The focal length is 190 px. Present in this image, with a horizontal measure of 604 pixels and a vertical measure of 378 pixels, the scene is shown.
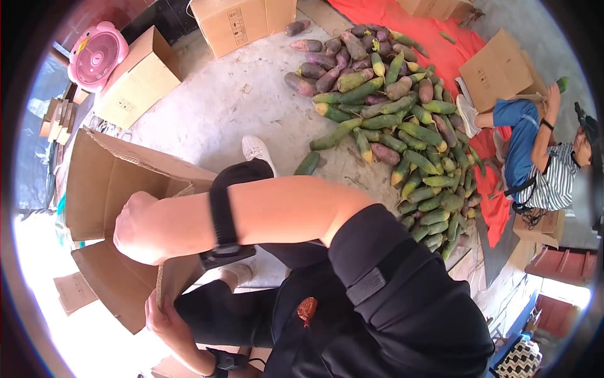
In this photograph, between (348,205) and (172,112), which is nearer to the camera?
(348,205)

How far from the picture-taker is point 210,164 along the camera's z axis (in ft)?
2.507

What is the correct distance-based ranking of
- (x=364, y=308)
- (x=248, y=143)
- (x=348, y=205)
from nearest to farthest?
(x=364, y=308) → (x=348, y=205) → (x=248, y=143)

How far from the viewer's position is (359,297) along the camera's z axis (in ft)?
0.472

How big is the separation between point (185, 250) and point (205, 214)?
3.7cm

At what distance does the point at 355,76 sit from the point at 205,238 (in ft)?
2.602

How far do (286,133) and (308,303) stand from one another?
66.6 cm

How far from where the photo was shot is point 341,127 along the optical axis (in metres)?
0.721

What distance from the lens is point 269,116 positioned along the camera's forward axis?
0.774 metres

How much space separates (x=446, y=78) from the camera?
0.842 m

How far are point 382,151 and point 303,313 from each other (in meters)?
0.682

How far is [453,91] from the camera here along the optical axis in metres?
0.828

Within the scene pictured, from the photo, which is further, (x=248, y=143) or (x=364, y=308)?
(x=248, y=143)

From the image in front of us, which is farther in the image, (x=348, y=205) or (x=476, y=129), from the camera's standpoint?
(x=476, y=129)

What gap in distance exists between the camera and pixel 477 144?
87.6cm

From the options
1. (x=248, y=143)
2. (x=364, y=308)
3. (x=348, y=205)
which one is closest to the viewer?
(x=364, y=308)

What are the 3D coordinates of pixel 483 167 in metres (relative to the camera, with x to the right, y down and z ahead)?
(1.025, -0.126, 0.813)

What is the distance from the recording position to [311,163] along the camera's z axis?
73.1 centimetres

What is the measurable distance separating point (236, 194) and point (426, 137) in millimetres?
758

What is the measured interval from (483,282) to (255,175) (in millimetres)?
1544

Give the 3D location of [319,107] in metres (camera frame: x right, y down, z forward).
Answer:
(0.034, -0.338, 0.754)

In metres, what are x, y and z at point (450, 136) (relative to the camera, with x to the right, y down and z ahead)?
(0.621, -0.235, 0.681)

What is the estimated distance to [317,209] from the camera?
174 millimetres
